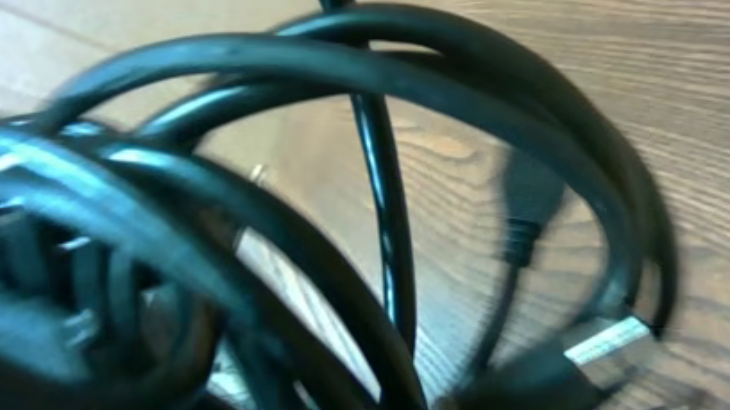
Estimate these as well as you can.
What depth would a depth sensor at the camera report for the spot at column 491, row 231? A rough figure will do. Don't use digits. Fourteen inches
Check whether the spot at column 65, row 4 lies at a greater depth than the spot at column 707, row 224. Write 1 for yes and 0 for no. 1
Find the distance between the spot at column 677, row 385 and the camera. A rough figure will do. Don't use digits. Eight inches
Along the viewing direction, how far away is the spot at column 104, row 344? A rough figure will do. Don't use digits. Four inches
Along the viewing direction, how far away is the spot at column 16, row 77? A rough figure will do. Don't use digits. Twenty-seven inches
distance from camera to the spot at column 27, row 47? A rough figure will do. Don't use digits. Twenty-seven inches
